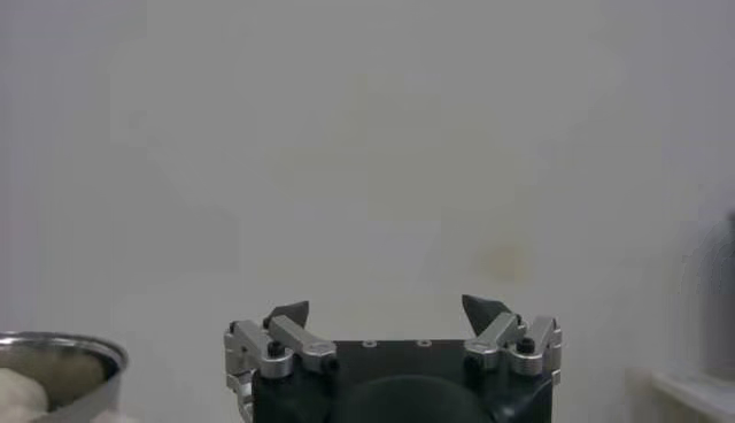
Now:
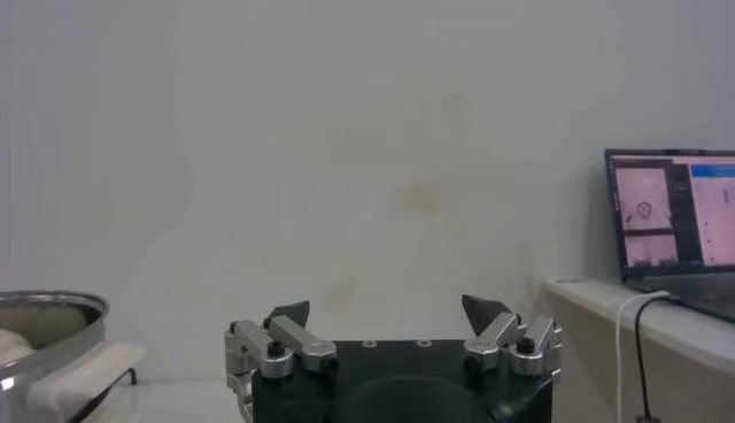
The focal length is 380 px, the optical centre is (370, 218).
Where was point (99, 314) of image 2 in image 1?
[117, 368]
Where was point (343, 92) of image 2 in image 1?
[411, 138]
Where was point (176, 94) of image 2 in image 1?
[238, 136]
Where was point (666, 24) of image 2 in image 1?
out of view
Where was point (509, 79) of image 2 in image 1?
[602, 130]
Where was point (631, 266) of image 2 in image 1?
out of view
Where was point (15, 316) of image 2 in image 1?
[37, 360]
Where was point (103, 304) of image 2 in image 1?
[123, 356]
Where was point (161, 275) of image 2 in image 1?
[200, 324]
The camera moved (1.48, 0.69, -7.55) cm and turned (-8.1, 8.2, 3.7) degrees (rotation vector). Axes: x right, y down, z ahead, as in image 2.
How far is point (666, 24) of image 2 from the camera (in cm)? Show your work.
In image 1: out of view, so can't triangulate
Depth by eye ≈ 73.9 cm
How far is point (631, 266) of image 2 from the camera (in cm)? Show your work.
In image 1: out of view, so can't triangulate
Depth by eye ≈ 67.9 cm
